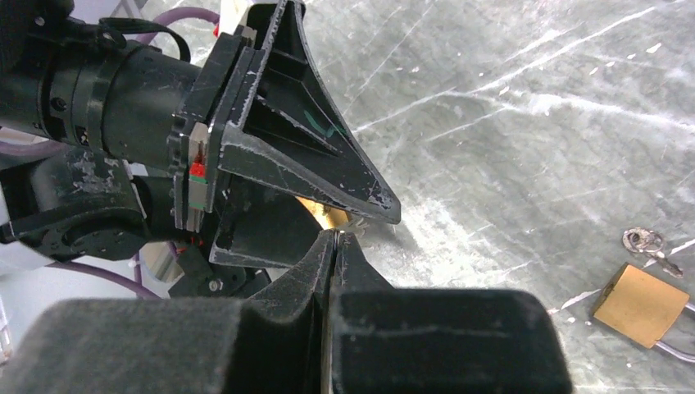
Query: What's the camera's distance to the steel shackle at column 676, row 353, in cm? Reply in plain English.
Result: About 19.6 cm from the camera.
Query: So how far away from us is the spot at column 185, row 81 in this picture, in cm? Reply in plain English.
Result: Roughly 16.0 cm.
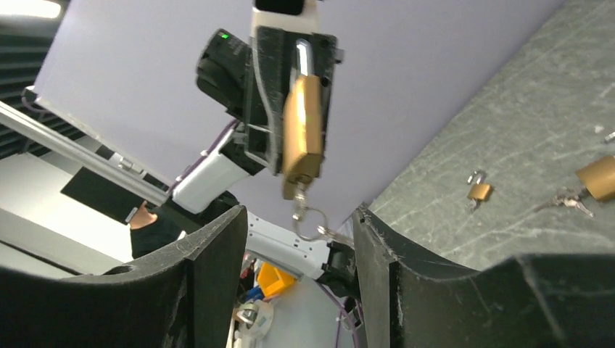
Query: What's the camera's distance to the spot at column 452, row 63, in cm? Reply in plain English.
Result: About 75.4 cm from the camera.
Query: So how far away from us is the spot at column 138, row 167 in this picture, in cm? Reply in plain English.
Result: Roughly 90.8 cm.
